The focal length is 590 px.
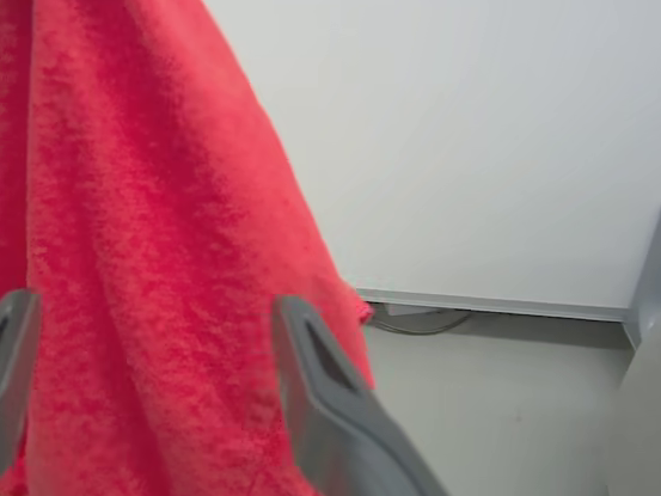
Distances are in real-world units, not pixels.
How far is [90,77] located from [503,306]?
2.533 feet

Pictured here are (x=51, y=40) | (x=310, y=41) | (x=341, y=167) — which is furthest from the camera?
(x=341, y=167)

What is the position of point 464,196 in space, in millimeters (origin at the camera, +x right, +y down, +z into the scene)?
(148, -59, 751)

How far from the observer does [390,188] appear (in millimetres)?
754

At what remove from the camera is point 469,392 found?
0.793 metres

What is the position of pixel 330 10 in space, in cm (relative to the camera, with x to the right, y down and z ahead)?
(-0.3, -25.1, 65.2)

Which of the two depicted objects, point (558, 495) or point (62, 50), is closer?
point (62, 50)

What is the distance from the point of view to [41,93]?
4.19 inches

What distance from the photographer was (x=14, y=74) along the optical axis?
0.112 meters

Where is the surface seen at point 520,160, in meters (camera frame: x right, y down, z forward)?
(0.199, -0.094, 0.724)

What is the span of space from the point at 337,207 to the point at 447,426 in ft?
0.965

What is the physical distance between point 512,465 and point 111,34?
2.285 feet

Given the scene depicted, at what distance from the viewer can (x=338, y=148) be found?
73.3 cm

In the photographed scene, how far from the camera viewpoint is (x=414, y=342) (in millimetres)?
868

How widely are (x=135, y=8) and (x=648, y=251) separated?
0.767 metres

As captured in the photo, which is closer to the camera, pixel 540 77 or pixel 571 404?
pixel 540 77

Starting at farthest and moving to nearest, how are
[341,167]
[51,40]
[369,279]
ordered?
[369,279], [341,167], [51,40]

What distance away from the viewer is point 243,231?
119 mm

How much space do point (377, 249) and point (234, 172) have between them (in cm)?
69.0

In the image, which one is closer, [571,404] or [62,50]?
[62,50]

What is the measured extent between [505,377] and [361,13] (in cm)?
47.9

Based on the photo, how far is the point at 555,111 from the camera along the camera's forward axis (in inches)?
27.21

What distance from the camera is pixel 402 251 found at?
0.802 metres
